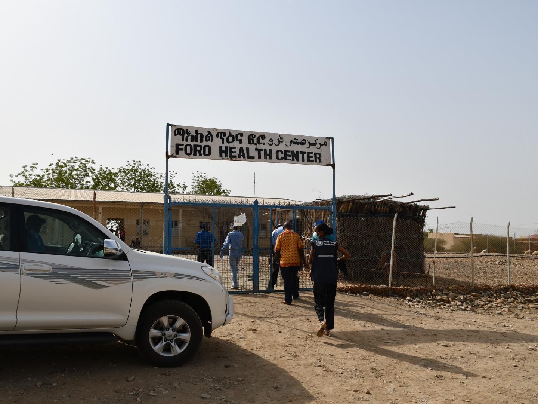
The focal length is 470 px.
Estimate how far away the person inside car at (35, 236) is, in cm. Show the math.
Edges: (36, 214), (34, 252)
Real span: about 38.0 cm
Span in the image = sqrt((36 - 34)^2 + (252 - 214)^2) = 38 px
Depth = focal length * real span / span in the image = 470 * 38.0 / 38 = 470.0 cm
